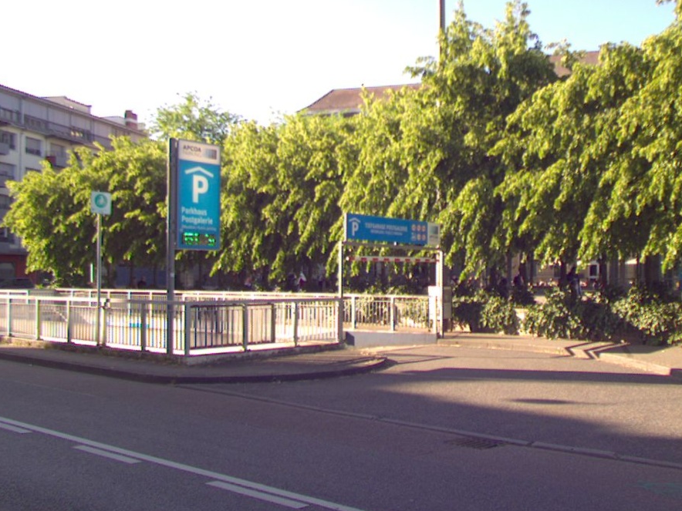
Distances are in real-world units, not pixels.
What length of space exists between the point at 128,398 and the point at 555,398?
5.81 metres

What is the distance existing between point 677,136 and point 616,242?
8.21 ft

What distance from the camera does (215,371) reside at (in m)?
12.5

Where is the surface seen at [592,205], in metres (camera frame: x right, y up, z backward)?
(5.60, 1.08, -16.93)

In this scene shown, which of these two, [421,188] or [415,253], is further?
[415,253]

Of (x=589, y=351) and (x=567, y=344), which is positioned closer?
(x=589, y=351)

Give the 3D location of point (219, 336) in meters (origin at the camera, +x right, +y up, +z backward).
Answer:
(-2.18, -1.42, -13.97)

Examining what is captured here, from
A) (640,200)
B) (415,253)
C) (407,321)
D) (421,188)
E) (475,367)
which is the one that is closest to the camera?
(475,367)

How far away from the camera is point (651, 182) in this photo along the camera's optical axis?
50.1 feet

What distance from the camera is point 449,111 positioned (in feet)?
67.2

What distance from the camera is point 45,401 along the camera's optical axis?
1019 cm

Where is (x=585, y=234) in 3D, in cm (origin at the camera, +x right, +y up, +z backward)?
(521, 43, -1617)

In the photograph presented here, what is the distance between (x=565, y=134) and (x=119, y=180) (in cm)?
2223

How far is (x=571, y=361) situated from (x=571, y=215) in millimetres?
3873

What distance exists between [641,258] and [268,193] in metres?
14.2

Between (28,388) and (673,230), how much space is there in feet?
39.6

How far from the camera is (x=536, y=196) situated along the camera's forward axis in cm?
1701

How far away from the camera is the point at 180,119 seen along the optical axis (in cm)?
5146

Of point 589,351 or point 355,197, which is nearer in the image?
point 589,351

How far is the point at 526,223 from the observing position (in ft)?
56.0

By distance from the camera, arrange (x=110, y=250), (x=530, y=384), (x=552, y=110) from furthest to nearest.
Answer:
(x=110, y=250)
(x=552, y=110)
(x=530, y=384)

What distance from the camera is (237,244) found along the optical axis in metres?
29.3

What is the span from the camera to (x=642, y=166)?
1557 centimetres
